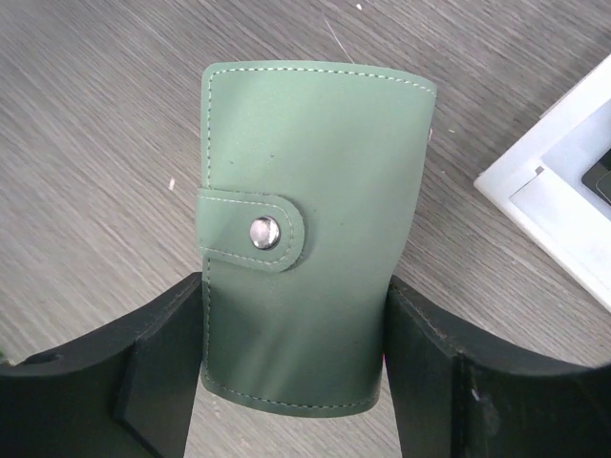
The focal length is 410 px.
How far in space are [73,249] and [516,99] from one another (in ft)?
0.908

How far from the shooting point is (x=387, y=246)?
12.3 cm

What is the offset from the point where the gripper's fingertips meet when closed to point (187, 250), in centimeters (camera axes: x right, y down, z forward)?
(-6.6, -0.7, 9.9)

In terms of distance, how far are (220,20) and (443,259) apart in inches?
7.51

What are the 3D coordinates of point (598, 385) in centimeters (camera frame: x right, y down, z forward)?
(3.1, 1.7, 4.4)

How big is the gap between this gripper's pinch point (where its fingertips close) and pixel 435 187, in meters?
0.110

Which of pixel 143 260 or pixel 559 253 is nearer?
pixel 559 253

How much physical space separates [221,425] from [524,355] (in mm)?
208

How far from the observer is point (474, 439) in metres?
0.069

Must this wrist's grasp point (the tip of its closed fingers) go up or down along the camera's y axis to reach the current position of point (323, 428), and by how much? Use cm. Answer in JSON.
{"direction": "down", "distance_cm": 9.2}

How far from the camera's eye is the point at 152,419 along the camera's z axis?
0.091 metres

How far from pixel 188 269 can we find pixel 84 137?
0.371ft

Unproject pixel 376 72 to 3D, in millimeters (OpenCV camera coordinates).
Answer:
(20, -45, 119)

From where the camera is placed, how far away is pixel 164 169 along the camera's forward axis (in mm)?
254

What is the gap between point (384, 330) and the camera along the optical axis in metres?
0.134

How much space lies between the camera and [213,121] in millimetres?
124

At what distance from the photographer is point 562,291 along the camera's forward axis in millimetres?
205

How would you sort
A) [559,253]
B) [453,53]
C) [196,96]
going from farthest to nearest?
[196,96]
[453,53]
[559,253]

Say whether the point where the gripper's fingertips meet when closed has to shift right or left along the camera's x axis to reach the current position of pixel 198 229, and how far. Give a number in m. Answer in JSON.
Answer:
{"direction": "left", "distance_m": 0.029}

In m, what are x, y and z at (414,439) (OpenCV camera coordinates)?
(0.028, 0.054, 0.104)

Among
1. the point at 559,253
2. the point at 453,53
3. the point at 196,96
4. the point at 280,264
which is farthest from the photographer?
the point at 196,96

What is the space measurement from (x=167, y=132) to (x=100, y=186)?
5.7 cm

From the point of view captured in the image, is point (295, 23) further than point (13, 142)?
No

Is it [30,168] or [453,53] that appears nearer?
[453,53]

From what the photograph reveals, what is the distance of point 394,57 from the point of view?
0.741ft

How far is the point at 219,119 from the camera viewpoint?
0.405 ft

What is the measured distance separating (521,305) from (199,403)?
0.617ft
